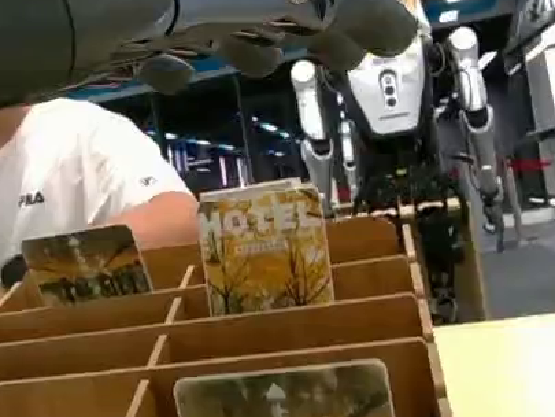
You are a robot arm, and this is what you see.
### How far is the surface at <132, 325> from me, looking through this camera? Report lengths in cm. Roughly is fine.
26 cm

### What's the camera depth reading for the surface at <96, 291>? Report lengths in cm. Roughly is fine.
26 cm

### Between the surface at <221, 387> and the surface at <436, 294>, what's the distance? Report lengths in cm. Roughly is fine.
249 cm

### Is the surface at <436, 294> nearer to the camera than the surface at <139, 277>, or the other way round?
the surface at <139, 277>

